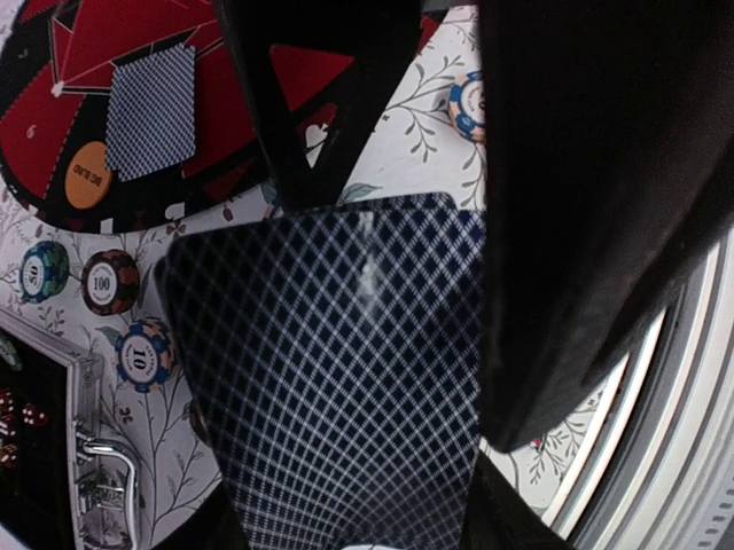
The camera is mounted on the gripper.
<question>Verify: the spot at x=475, y=348 has smaller depth from the camera than the spot at x=440, y=183. Answer yes or no.</question>
<answer>Yes</answer>
<question>Which sits closer to the camera, the spot at x=439, y=519 or the spot at x=454, y=154, in this frame?</question>
<answer>spot at x=439, y=519</answer>
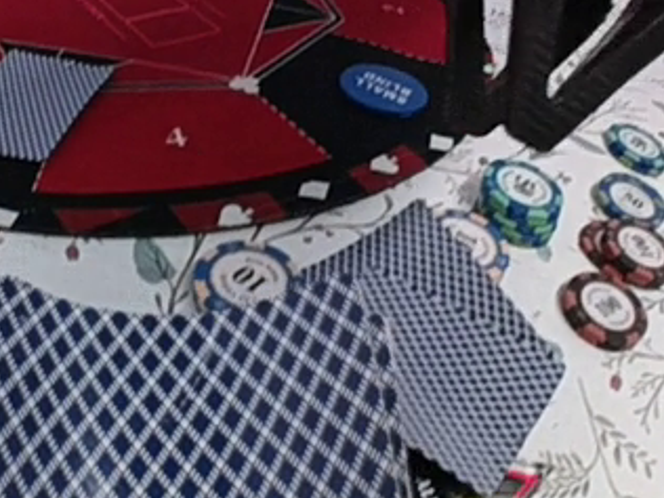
<question>Verify: the spot at x=118, y=448 has smaller depth from the camera than the spot at x=211, y=263. Answer yes or no.</question>
<answer>Yes</answer>
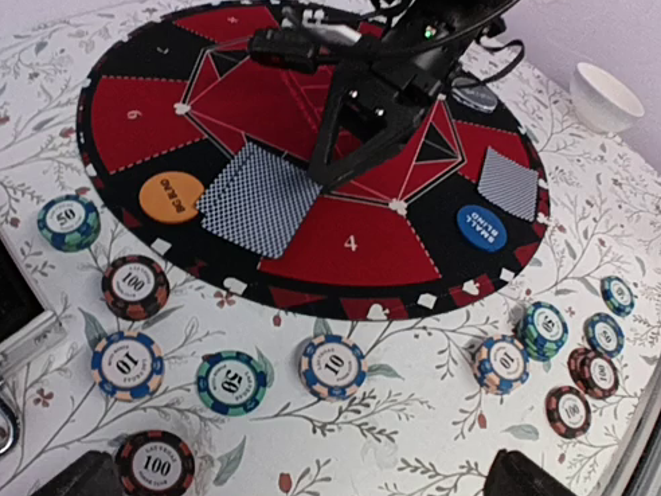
<question>Verify: the spot at x=116, y=226 has smaller depth from the camera than the spot at x=122, y=291. Answer yes or no.</question>
<answer>No</answer>
